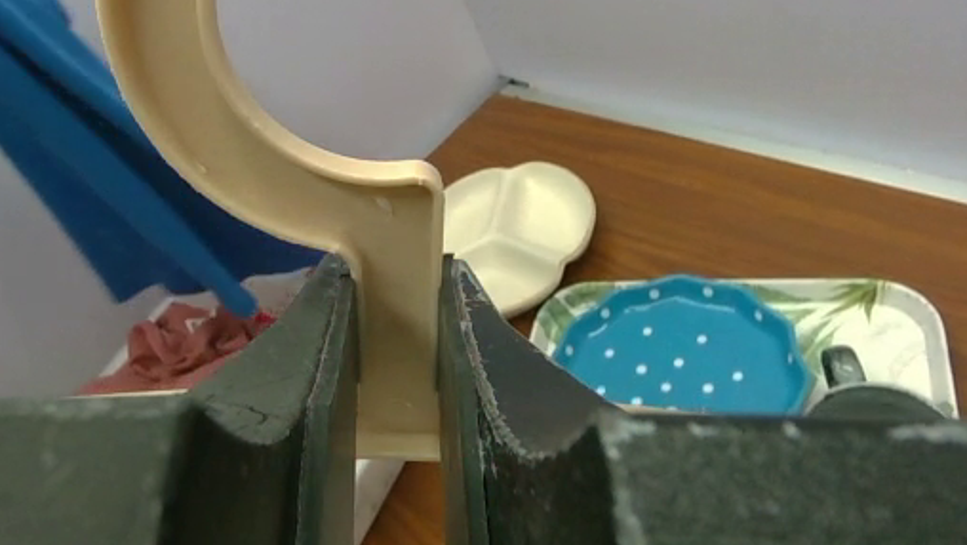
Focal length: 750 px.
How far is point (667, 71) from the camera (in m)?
0.815
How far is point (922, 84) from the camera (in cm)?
60.6
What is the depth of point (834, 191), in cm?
66.3
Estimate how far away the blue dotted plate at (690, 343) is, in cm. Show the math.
Actual size ~ 18.1 cm
Edges: (565, 334), (799, 351)
Apparent size = sqrt((799 - 565)**2 + (351 - 334)**2) = 235 px
Distance from the camera = focal length * actual size / apparent size = 750 * 18.1 / 235 = 57.8 cm
